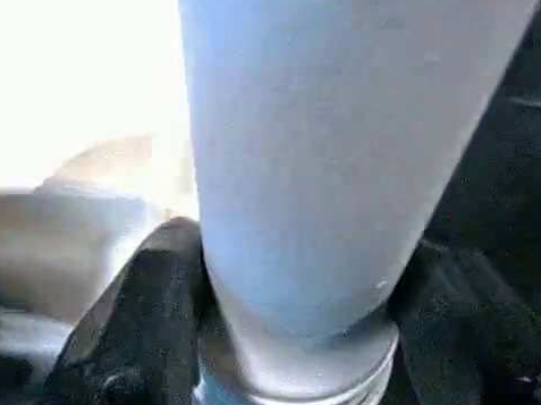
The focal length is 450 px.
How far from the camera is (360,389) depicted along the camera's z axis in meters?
0.10

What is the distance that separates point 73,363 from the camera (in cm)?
6.1

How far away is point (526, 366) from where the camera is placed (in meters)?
0.06

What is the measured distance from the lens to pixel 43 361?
14.4 centimetres

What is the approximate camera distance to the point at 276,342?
90mm

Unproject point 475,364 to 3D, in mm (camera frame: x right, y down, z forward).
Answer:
(32, 25, 71)

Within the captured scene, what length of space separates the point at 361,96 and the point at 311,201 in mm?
17

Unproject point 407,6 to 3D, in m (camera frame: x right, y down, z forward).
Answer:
(0.014, -0.020, 0.046)

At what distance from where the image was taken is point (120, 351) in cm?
6.2

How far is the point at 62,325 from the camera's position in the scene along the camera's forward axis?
5.82 inches

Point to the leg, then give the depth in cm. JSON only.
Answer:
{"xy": [352, 92], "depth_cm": 5.1}

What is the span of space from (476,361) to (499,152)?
0.518 feet

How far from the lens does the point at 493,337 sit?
0.226 feet

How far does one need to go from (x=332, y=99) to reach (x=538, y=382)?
0.158 feet

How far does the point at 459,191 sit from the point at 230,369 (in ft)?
0.44
